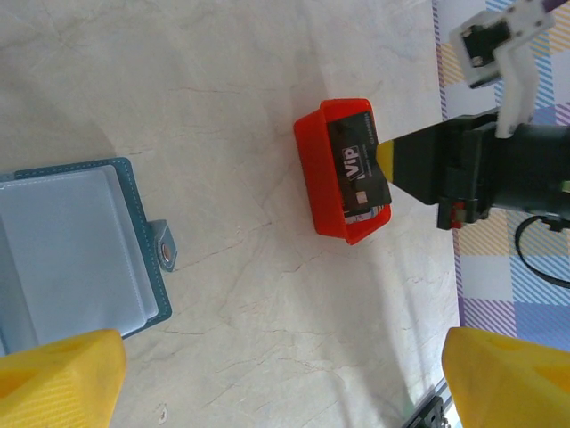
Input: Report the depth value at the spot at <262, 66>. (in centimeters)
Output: About 30.9 cm from the camera.
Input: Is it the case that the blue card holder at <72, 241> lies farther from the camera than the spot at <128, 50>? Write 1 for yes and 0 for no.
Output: 0
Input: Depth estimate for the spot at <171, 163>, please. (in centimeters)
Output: Close to 23.8 cm.
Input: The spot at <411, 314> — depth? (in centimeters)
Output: I'd say 49.9 cm.
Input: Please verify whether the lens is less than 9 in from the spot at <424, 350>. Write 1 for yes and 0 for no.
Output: 0
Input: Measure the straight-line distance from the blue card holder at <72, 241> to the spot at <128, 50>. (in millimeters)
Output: Estimated: 125 mm.
